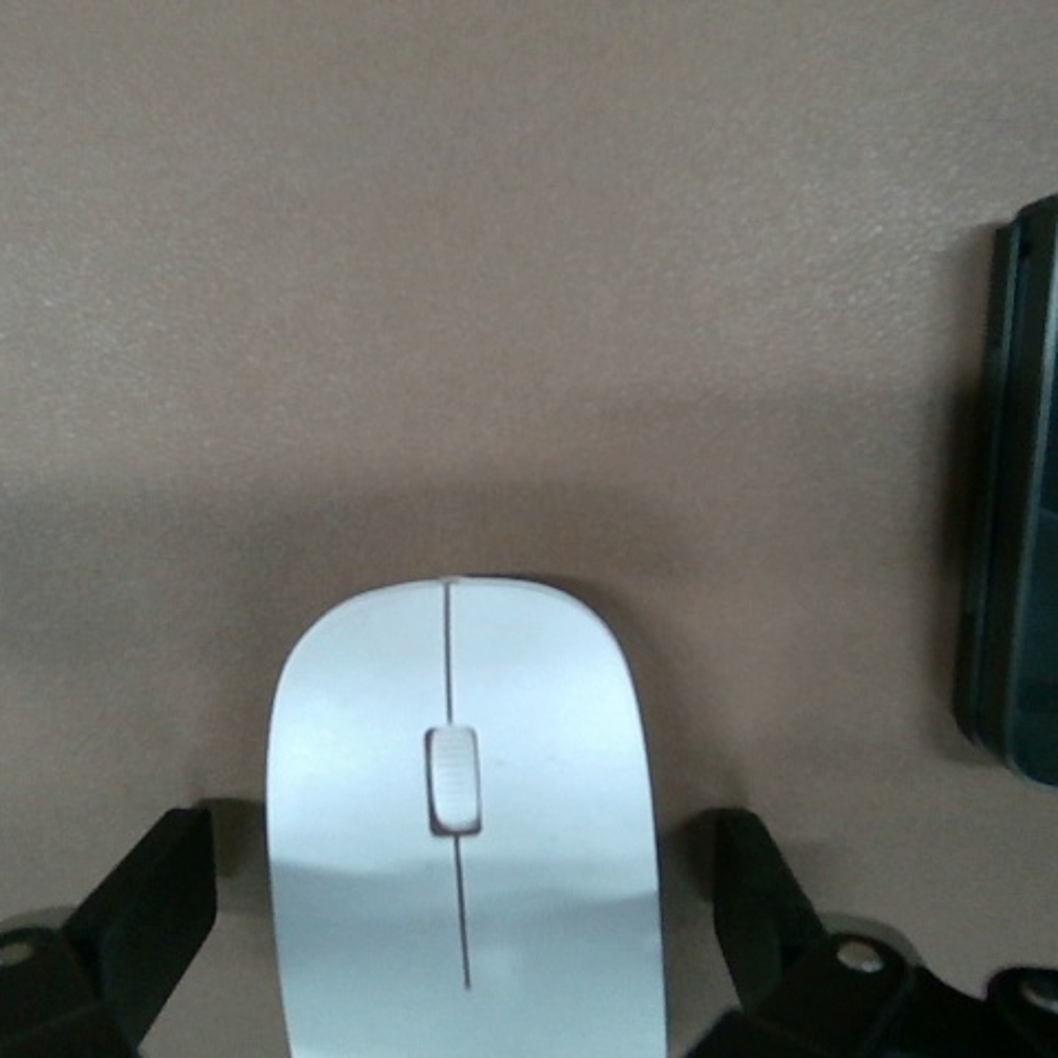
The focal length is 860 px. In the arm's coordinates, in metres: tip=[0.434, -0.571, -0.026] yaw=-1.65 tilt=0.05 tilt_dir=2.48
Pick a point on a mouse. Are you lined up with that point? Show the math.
Mouse: at (463, 854)
Going straight down, the gripper lands at: (464, 861)
Offset right in the picture ≈ 0.004 m
Offset up in the picture ≈ 0.023 m
Picture right, in the arm's axes = (cos(yaw), sin(yaw)) = (cos(-1.65), sin(-1.65)) = (-0.079, -0.997)
Picture up, in the arm's axes = (-sin(yaw), cos(yaw)) = (0.997, -0.079)
Move = offset right × picture right + offset up × picture up = 0.004 × (-0.079, -0.997) + 0.023 × (0.997, -0.079) = (0.023, -0.006) m
New position = tip + move = (0.434, -0.571) + (0.023, -0.006) = (0.457, -0.577) m
Length of the move = √(0.023² + (-0.006)²) = 0.024 m
Lined up (within 0.02 m)? 0.024 ≥ 0.02, so no
